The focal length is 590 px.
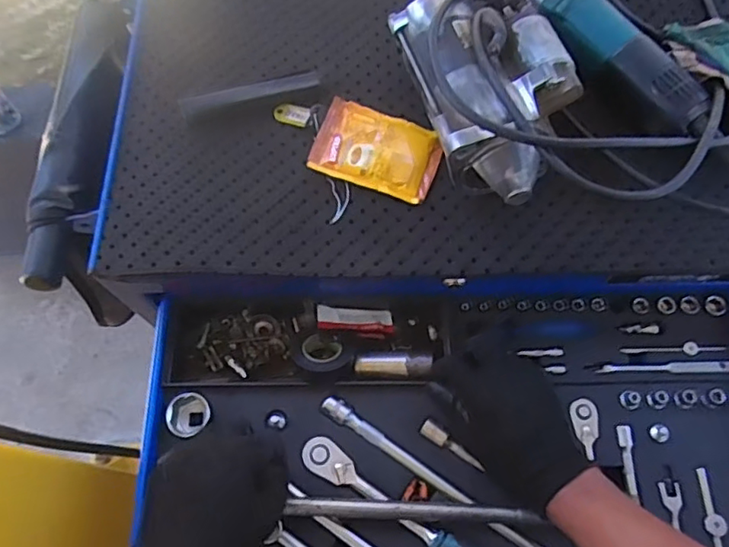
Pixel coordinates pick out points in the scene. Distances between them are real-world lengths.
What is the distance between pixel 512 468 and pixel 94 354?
1282 mm

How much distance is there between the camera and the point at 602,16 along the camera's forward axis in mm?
584

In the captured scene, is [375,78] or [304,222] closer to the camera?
[304,222]

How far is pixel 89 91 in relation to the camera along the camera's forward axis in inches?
27.31

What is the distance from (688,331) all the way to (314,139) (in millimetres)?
414

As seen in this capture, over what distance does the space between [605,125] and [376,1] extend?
0.294 m

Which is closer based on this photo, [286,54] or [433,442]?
[433,442]

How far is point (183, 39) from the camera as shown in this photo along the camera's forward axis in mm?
656

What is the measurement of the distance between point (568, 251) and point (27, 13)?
230.5cm

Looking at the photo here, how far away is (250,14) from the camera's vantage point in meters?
0.673

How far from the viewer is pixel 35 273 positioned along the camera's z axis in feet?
1.951

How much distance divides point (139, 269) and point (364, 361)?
0.753ft

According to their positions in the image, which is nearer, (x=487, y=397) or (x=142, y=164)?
(x=487, y=397)

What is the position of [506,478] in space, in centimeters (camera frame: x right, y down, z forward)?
(12.5, 18.0, 52.3)

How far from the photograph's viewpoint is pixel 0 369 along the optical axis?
152.7 centimetres

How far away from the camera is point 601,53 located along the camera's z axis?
57.3 cm

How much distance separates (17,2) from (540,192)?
89.99 inches

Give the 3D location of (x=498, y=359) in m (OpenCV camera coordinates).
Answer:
(0.119, 0.076, 0.527)

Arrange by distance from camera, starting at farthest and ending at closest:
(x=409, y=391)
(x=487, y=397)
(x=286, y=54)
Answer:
(x=286, y=54) > (x=409, y=391) > (x=487, y=397)

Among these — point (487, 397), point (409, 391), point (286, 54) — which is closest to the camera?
point (487, 397)

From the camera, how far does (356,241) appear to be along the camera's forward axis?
21.84 inches

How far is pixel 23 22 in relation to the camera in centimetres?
212.8

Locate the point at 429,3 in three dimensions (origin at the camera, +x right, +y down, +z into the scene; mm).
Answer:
(62, -258, 566)
